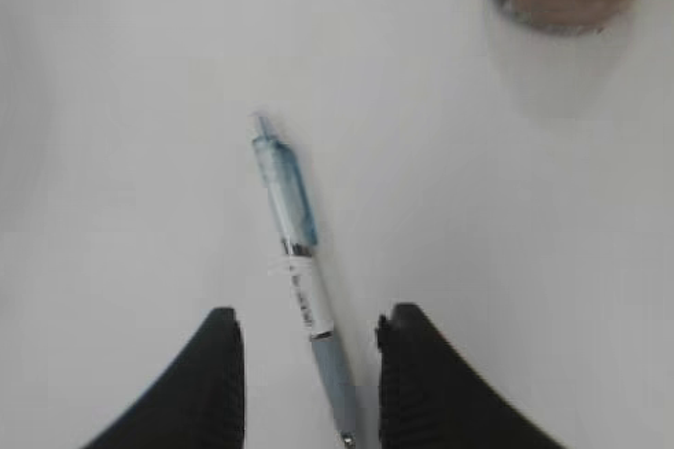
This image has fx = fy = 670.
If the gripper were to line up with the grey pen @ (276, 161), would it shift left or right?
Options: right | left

left

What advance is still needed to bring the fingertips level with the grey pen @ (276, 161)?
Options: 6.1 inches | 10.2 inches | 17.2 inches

6.1 inches

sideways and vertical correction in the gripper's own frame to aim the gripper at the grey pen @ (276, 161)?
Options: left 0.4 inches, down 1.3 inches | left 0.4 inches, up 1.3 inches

left 0.4 inches, down 1.3 inches

